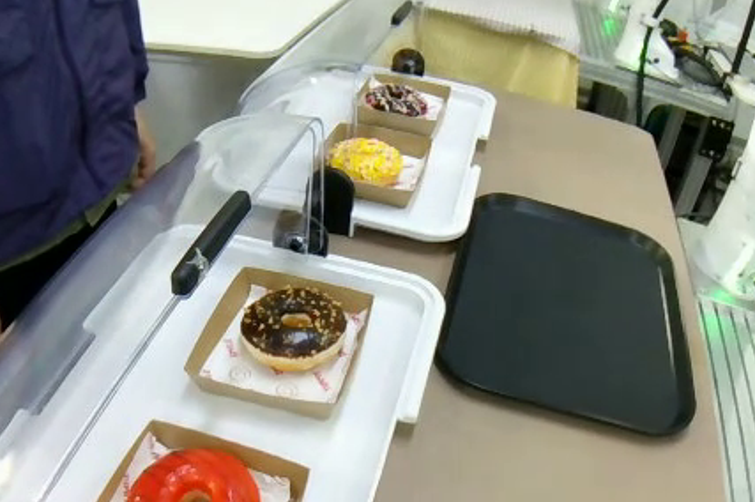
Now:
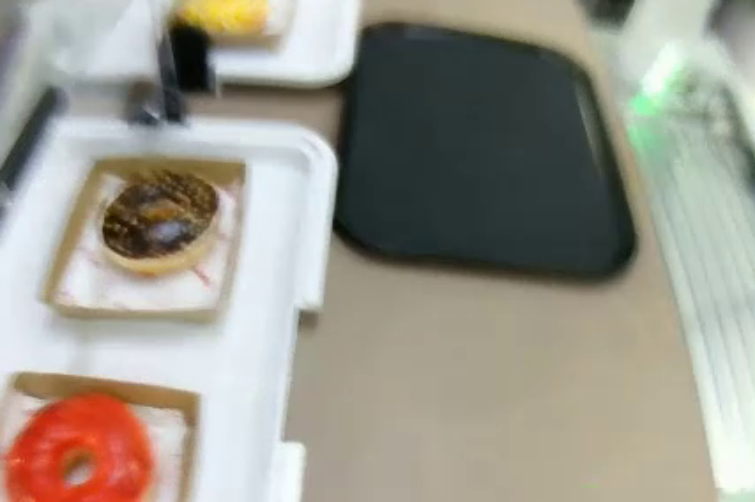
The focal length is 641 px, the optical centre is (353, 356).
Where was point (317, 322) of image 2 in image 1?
[412, 435]
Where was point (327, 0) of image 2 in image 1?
[452, 167]
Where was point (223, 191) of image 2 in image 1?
[349, 315]
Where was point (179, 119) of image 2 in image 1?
[318, 249]
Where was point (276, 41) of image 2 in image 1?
[405, 196]
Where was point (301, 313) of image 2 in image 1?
[399, 424]
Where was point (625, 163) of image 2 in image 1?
[692, 340]
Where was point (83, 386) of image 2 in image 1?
[211, 444]
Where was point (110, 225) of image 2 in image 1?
[250, 321]
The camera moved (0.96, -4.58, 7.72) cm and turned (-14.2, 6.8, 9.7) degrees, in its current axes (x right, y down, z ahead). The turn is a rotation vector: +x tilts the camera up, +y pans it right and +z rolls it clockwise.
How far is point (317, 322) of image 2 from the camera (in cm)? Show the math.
Same point in image 1: (412, 435)
Lens distortion: small
With the camera's turn undone = (412, 435) rotated by (14.2, -6.8, -9.7) degrees = (335, 271)
Parallax in y = 271 - 322 = -51 px
Pixels from centre = 271 - 356 = -85 px
Depth = (focal length · move down - pixels from centre · move ahead) / parallax = (641 · (-4.58) - (-85) · 7.72) / (-51) = (-2935.78 - (-656.2)) / (-51) = -2279.58 / (-51) = 44.7 cm
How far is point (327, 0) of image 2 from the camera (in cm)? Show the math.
Same point in image 1: (452, 167)
Lens distortion: too large to triangulate
Depth by eye ≈ 66.9 cm
